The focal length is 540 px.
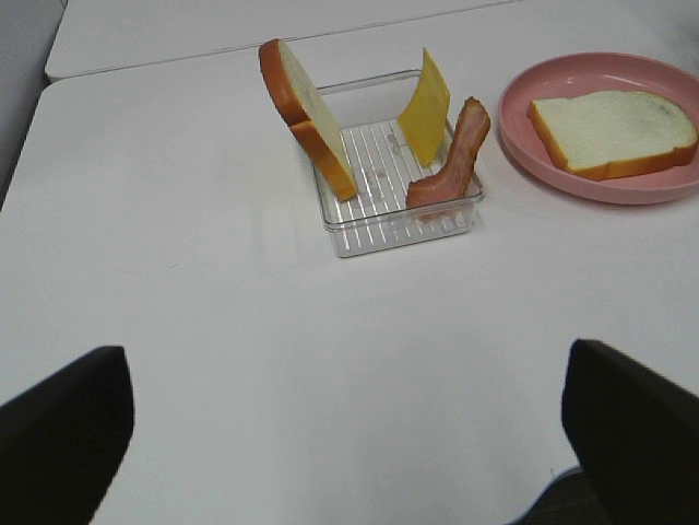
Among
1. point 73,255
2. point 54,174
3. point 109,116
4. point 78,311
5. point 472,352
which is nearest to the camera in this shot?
point 472,352

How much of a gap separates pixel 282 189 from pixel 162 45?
33.7cm

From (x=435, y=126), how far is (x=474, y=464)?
0.296 m

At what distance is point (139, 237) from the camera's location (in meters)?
0.497

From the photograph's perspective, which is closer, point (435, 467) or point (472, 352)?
point (435, 467)

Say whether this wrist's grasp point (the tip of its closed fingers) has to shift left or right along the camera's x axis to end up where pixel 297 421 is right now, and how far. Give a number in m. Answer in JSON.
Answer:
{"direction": "left", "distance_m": 0.034}

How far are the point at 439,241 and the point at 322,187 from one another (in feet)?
0.390

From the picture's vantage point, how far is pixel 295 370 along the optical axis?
1.305 ft

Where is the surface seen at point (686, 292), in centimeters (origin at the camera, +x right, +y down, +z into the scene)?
(25.8, 4.1, 41.5)

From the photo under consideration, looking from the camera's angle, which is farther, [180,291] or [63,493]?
[180,291]

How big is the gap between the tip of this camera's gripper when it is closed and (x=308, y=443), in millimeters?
265

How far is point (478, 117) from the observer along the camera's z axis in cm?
42.7

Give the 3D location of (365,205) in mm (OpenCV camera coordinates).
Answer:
(17, -31, 501)

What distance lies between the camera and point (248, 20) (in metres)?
0.744

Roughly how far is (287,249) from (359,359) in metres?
0.125

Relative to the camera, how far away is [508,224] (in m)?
0.472

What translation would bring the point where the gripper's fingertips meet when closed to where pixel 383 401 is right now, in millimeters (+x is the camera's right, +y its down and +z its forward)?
(25, 82, 256)

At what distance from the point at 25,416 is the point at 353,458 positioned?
0.296 metres

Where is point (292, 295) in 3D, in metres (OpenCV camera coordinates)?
(-0.045, 0.047, 0.442)

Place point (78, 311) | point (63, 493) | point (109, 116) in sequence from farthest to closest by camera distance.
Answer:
point (109, 116), point (78, 311), point (63, 493)

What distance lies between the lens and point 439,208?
44.1 cm

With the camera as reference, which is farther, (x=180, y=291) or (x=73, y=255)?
(x=73, y=255)

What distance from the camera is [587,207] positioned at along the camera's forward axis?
47.8 centimetres

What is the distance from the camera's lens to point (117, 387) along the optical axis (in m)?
0.113

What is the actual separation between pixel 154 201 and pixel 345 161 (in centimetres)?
19.1

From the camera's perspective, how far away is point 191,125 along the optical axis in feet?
1.970

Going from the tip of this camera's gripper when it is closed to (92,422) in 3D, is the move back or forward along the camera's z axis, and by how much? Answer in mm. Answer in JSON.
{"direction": "back", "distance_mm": 18}
